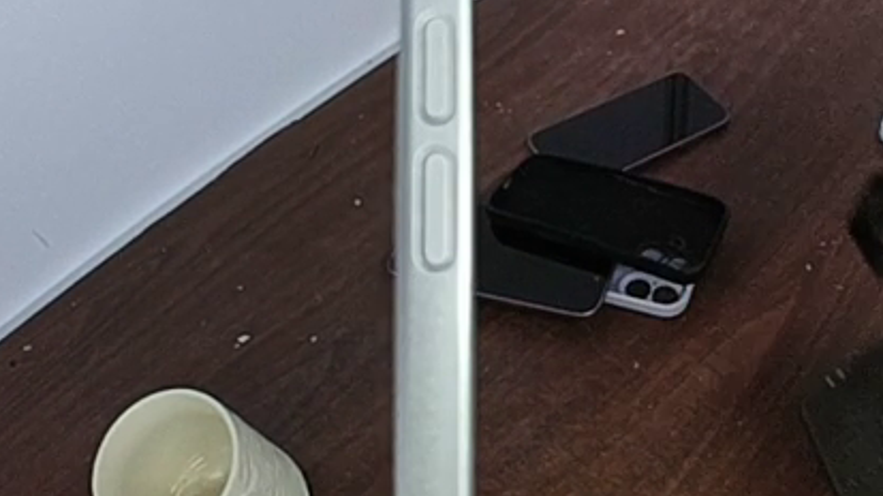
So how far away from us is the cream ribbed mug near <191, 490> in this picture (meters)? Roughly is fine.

roughly 0.38 m

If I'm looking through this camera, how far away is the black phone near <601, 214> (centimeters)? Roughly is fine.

roughly 45 cm

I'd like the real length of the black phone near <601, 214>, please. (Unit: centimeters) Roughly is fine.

roughly 15 cm

